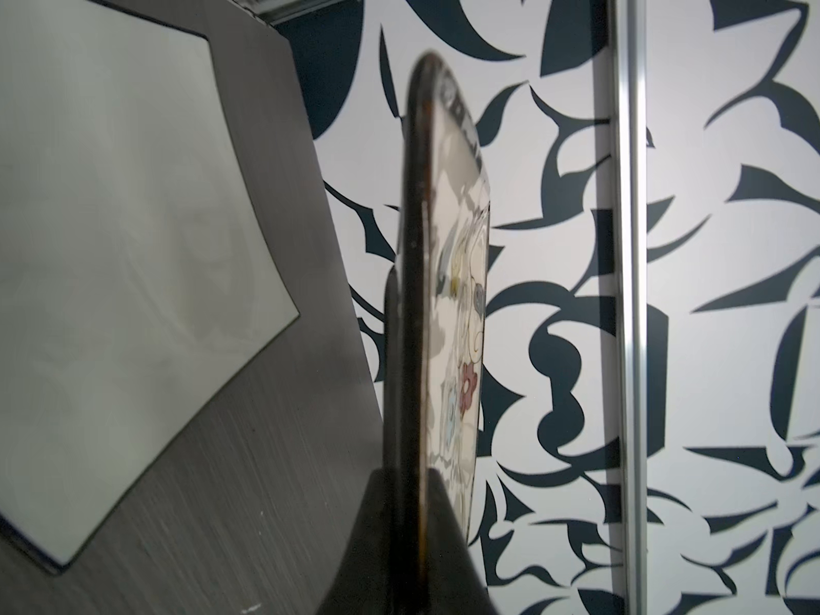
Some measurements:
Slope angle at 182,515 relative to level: 0°
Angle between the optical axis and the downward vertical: 78°
